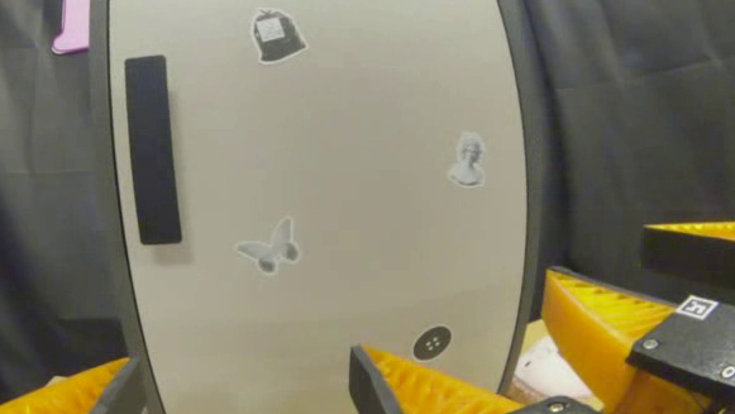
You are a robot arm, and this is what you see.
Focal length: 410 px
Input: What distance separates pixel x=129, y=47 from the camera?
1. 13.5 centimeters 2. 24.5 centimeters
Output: 2
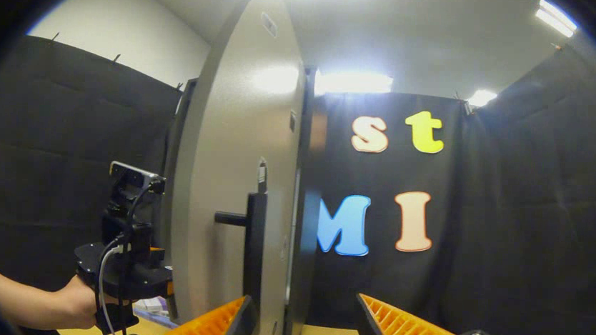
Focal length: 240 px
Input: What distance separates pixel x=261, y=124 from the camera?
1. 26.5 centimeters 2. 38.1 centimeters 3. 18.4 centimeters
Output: 1
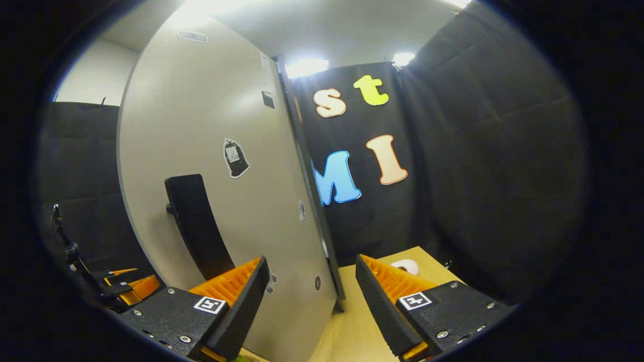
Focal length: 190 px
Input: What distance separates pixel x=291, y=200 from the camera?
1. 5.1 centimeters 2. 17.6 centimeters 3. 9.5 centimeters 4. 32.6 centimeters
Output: 4
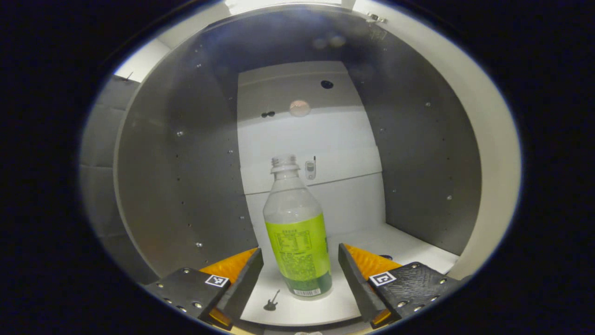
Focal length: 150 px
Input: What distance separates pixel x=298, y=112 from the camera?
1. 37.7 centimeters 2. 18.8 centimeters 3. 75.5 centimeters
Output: 1
